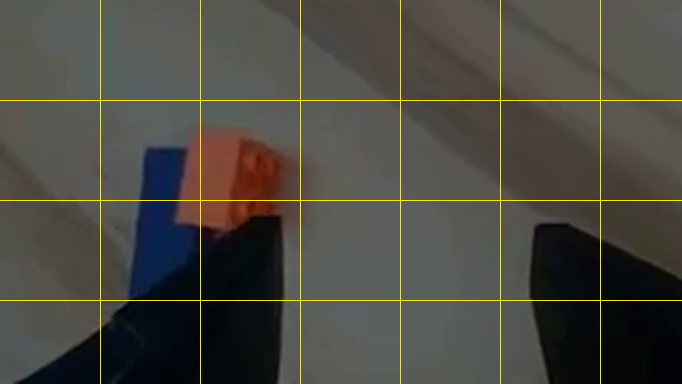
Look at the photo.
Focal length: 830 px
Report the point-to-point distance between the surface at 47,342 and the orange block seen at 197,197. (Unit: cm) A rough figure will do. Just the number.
10
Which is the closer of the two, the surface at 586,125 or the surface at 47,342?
surface at 586,125
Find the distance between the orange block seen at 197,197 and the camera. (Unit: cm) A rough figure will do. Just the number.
28
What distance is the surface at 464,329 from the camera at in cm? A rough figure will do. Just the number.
28
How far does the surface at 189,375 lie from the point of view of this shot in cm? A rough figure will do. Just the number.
7
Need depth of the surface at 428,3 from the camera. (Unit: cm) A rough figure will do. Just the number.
29
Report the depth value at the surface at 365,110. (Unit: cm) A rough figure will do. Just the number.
30
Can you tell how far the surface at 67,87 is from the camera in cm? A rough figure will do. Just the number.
33
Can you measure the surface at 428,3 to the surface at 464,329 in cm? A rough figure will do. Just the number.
11
